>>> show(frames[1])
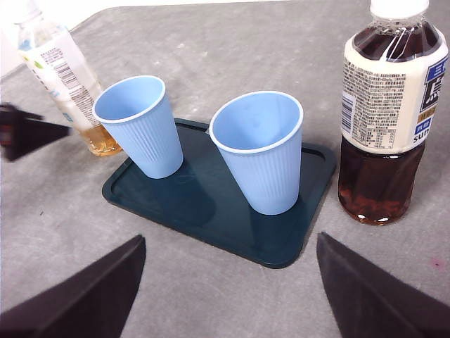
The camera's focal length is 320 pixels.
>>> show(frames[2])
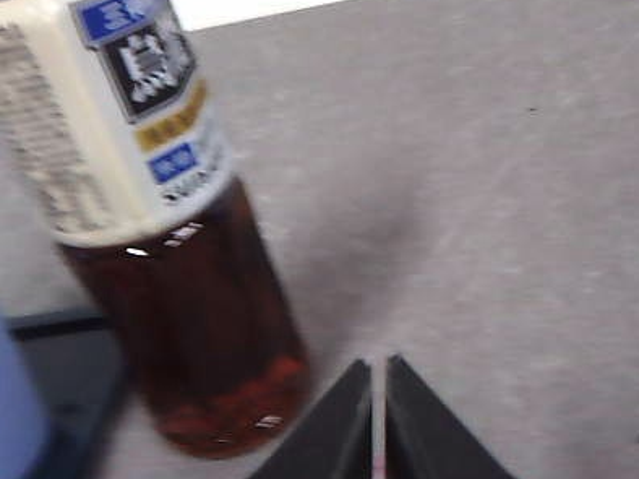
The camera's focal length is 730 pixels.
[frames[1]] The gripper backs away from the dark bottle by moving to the left.
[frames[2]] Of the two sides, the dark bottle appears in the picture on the left.
